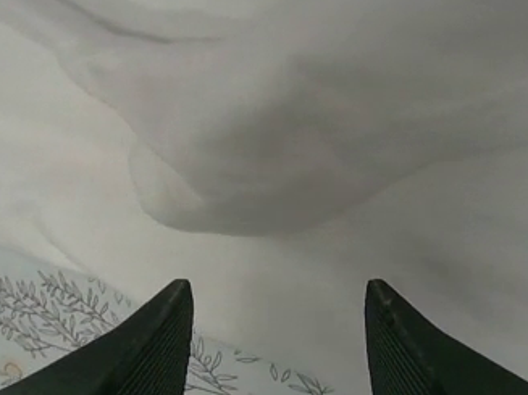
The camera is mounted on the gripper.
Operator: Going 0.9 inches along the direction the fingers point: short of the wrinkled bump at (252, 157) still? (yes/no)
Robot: yes
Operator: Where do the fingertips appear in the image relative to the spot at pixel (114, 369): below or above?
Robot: above
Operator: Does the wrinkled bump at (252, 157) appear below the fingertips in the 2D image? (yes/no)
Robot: no
